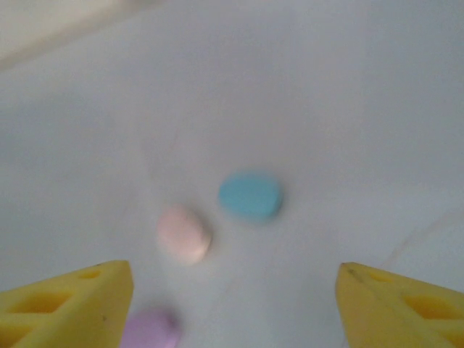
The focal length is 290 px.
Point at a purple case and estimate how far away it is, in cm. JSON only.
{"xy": [148, 330], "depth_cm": 28.4}
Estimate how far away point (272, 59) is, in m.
0.328
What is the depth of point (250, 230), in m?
0.276
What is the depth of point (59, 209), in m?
0.394
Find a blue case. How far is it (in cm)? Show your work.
Position in the image: (250, 196)
Edges: (220, 186), (281, 204)
Size in pixels = sqrt((281 - 220)^2 + (204 - 186)^2) = 64 px
Physical size ≈ 6.1 cm
Depth = focal length * physical size / size in pixels = 290 * 6.1 / 64 = 27.6 cm
